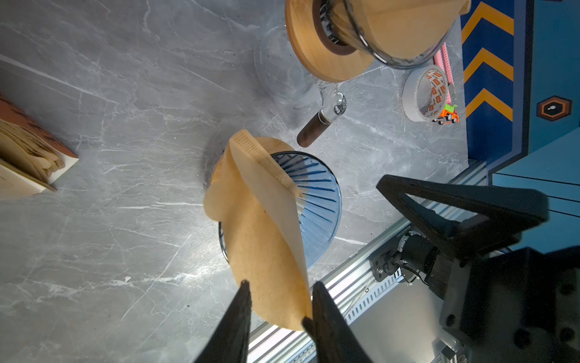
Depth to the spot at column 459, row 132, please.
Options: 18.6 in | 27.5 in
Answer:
18.6 in
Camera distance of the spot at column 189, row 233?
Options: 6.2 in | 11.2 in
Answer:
11.2 in
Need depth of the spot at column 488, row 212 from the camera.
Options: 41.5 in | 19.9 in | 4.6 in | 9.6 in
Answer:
4.6 in
